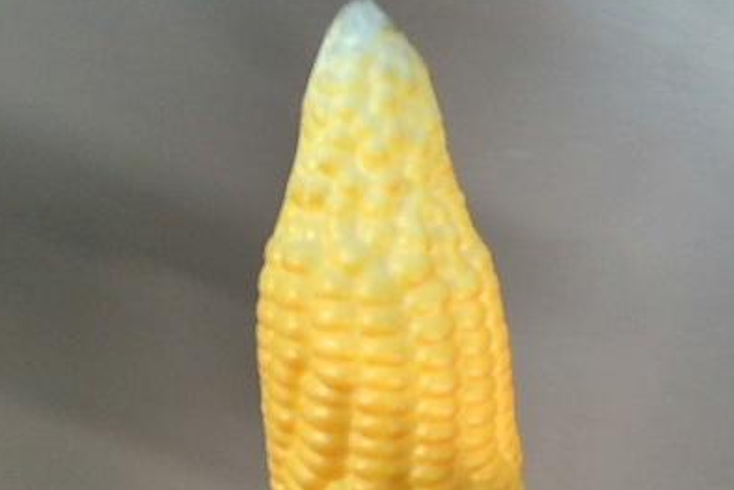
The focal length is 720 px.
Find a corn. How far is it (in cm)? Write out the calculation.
Pixel: (384, 353)
Edges: (264, 393), (509, 371)
Apparent span = √((509 - 264)² + (393 - 371)²) = 246 px
Real span ≈ 3.9 cm
Depth = focal length × real span / apparent span = 720 × 3.9 / 246 = 11.4 cm
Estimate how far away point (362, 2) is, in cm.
11.2
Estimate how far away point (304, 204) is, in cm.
10.7
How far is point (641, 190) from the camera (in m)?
0.26
